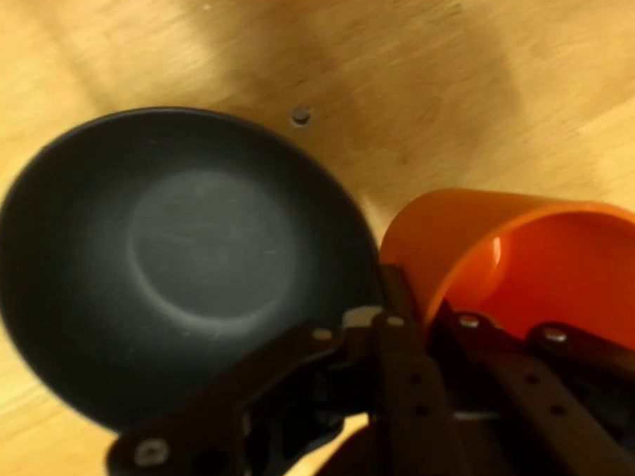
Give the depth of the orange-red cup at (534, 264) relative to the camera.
Around 209 mm.
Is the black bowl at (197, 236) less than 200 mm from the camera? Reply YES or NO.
NO
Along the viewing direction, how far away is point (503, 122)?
It's 259 mm away.
